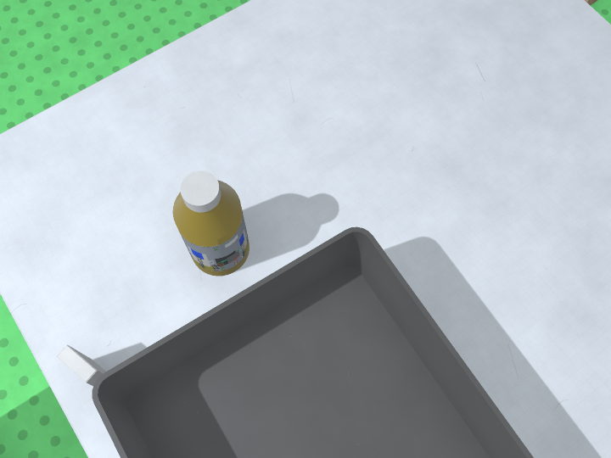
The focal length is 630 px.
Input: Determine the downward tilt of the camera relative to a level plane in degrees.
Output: 68
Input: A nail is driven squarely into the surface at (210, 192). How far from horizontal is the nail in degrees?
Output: 89
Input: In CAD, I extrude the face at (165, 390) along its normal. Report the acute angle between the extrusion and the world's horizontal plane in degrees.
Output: 90
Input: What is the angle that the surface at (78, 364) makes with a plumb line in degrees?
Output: 90
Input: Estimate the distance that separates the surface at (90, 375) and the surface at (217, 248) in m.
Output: 0.142
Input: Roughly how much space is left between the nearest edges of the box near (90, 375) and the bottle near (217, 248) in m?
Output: 0.124
